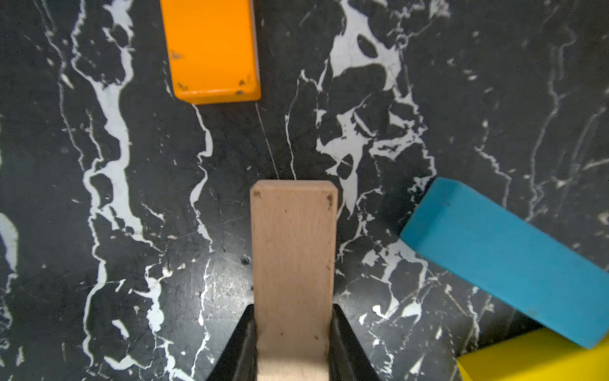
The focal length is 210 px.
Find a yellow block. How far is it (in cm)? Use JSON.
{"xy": [210, 28], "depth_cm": 6.7}
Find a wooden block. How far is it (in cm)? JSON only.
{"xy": [292, 207], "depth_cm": 6.9}
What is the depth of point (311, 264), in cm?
7.3
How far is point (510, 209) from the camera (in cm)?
9.4
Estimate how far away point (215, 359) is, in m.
0.110
